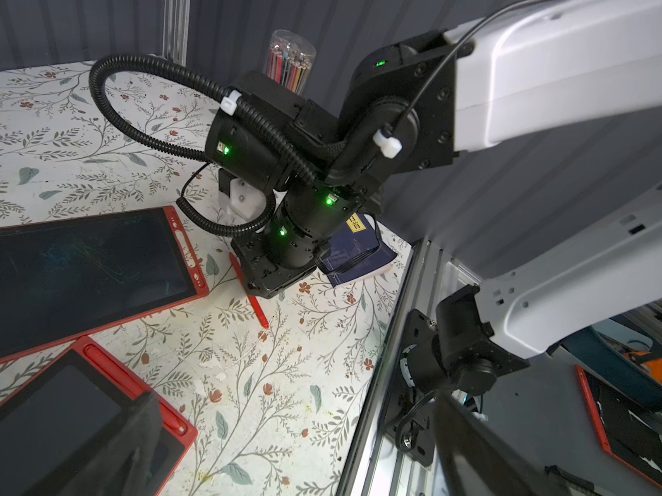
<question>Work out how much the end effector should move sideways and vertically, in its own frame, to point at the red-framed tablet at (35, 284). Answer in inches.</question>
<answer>Move the gripper 10.3 in to the left and 2.8 in down.</answer>
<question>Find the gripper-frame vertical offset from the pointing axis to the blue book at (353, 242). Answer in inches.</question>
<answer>The up/down offset of the blue book at (353, 242) from the tool axis, in the gripper's own frame, is 4.9 in down.</answer>
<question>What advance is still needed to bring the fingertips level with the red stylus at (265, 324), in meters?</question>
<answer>Something like 0.208 m.</answer>
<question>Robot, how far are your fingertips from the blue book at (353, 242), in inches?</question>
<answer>16.0 in away.</answer>
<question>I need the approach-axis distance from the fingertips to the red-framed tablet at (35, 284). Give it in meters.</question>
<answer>0.174 m or so.</answer>
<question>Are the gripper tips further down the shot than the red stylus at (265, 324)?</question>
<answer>Yes.</answer>
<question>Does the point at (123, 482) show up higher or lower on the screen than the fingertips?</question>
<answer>The point at (123, 482) is lower in the image.</answer>
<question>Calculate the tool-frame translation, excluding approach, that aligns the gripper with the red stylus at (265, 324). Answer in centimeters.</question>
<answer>The in-plane displacement from the gripper axis to the red stylus at (265, 324) amounts to 3.6 cm to the left and 15.2 cm down.</answer>
